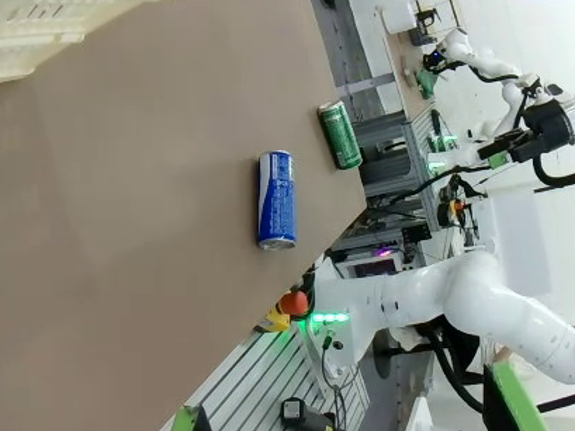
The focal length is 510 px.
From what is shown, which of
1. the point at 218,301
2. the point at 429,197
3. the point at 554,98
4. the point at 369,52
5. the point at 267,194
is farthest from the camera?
the point at 369,52

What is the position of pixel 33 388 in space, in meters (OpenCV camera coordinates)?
(-0.202, 0.132, 0.351)

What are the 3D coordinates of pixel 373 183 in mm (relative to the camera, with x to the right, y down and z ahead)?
(478, -183, 2824)

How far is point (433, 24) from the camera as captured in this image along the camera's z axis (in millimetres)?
2687

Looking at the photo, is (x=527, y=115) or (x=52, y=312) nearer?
(x=52, y=312)

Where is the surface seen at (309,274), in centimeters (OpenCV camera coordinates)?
(4.6, 12.1, 104.3)

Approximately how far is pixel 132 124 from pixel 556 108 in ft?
2.344

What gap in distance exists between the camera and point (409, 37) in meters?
2.727

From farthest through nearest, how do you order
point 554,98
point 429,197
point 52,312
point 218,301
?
point 429,197 → point 554,98 → point 218,301 → point 52,312

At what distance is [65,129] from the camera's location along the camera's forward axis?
0.433 m

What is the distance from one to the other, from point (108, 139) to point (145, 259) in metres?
0.125

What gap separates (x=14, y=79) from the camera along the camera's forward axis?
38.0cm

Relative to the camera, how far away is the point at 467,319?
2.889 ft

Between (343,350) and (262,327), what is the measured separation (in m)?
0.254

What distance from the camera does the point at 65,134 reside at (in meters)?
0.432

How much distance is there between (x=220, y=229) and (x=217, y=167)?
3.21 inches

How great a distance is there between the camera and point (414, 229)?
282.6cm

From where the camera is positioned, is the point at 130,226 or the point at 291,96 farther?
the point at 291,96

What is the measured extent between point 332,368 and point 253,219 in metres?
0.483

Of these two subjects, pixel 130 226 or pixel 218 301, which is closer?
pixel 130 226

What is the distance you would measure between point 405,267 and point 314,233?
2353mm

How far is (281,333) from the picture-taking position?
0.940 meters

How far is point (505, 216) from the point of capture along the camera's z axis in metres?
2.811
